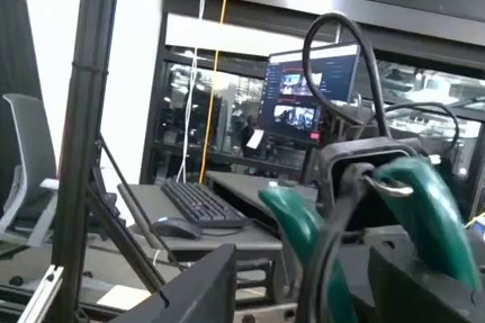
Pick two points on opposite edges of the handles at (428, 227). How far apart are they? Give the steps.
True size ≈ 1.3 cm
Edge pixels: (411, 239), (457, 209)
Size in the image = √((457 − 411)² + (239 − 209)²) = 55 px
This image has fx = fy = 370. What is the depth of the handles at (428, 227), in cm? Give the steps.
Depth = focal length × true size ÷ size in the image = 370 × 1.3 ÷ 55 = 8.7 cm
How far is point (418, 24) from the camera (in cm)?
327.6
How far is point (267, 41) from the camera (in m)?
3.42
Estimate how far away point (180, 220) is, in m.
0.94
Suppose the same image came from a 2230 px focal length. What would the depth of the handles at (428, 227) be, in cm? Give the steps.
Depth = focal length × true size ÷ size in the image = 2230 × 1.3 ÷ 55 = 52.7 cm
